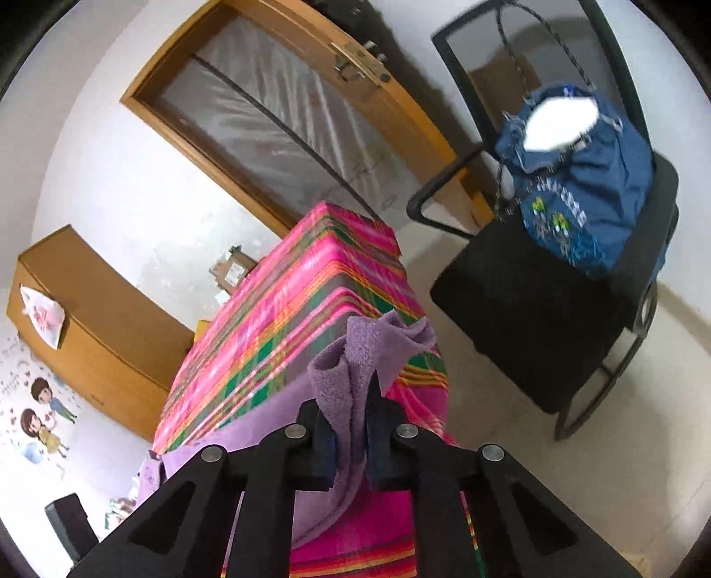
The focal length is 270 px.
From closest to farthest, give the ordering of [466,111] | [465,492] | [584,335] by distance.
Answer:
[465,492] < [584,335] < [466,111]

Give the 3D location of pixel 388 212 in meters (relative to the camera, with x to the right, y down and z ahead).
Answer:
(0.234, -0.641, 1.808)

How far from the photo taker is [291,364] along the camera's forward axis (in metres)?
0.247

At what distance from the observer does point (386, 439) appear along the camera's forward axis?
0.250 feet

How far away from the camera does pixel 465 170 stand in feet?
2.286

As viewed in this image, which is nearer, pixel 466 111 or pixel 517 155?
pixel 517 155

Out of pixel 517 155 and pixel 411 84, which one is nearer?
pixel 517 155

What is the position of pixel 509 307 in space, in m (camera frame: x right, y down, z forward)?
(0.287, 0.004, 0.453)

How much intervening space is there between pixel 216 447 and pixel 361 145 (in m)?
1.811

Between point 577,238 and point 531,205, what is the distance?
129 mm

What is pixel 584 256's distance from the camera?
306 millimetres

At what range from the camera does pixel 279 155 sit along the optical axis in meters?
1.486

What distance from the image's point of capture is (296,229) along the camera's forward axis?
64.5 centimetres

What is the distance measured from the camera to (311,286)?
0.328 meters

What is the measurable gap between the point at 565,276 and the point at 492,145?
14.29 inches

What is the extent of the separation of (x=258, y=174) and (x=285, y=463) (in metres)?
1.793

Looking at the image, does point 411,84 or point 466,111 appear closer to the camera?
point 466,111

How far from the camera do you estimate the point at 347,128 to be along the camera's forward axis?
146.0 centimetres

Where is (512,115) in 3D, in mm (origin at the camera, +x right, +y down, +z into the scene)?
(281, -337, 339)

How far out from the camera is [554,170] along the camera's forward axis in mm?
260

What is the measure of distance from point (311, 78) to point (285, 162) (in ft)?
1.964

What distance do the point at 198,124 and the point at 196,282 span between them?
1044 mm

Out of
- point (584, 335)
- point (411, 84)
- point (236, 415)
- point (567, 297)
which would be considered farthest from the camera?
point (411, 84)
